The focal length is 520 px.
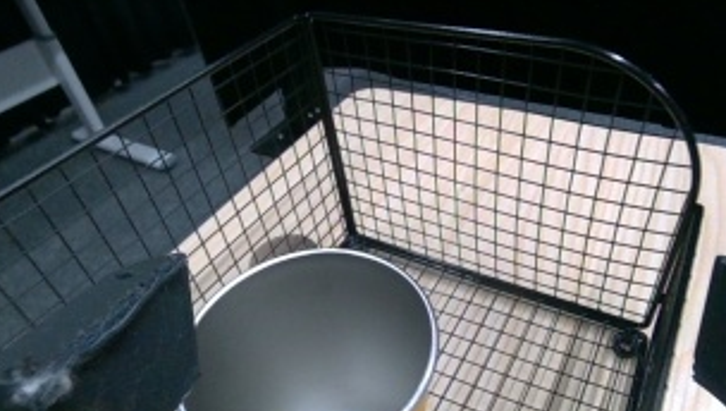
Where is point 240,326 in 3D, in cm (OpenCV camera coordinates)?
(-4.7, 4.6, 19.9)

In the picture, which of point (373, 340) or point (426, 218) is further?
point (426, 218)

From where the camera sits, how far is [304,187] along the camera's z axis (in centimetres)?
45.1

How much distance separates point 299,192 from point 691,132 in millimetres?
309

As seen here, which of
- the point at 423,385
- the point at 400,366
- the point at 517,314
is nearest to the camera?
the point at 423,385

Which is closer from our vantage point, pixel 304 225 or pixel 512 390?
pixel 512 390

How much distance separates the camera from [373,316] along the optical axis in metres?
0.21

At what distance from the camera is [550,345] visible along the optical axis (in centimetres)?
29.0

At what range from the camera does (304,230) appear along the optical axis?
0.40 m

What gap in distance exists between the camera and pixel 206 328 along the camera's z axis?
184 mm

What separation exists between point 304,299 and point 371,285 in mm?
29

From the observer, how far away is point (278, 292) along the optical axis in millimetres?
204

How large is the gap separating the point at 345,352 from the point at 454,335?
9.9 centimetres

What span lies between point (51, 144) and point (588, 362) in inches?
87.23

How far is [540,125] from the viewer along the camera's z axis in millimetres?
471

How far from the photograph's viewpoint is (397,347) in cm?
21.0

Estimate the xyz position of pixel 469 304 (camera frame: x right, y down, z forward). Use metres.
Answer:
(0.067, 0.063, 0.321)

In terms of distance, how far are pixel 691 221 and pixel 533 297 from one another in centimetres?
11.9

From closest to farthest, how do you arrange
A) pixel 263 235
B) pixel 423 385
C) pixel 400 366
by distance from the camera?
1. pixel 423 385
2. pixel 400 366
3. pixel 263 235

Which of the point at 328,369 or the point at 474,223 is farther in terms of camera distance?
the point at 474,223

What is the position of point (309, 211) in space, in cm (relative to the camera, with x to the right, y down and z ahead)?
(-4.3, 0.5, 42.5)

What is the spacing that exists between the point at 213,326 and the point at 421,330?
0.243 ft

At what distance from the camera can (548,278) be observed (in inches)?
13.00
